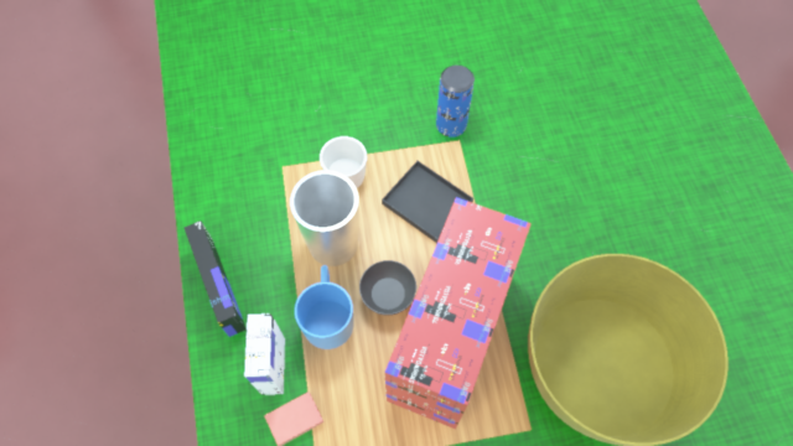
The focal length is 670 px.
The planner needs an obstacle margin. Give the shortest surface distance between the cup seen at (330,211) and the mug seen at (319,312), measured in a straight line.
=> 14 mm
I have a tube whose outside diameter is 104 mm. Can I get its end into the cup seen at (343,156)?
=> no
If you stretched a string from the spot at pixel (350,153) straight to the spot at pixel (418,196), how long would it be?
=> 134 mm
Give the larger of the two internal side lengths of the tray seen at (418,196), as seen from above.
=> 111 mm
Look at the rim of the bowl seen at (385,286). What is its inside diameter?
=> 83 mm
